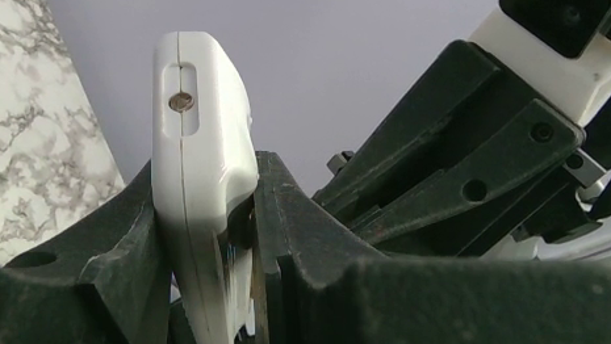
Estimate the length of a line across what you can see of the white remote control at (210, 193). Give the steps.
True size ≈ 2.0 cm
Endpoints: (153, 193), (251, 193)
Size in pixels = 251 - 153 = 98 px
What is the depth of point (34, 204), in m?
0.511
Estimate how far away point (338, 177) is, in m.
0.200
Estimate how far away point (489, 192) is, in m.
0.189
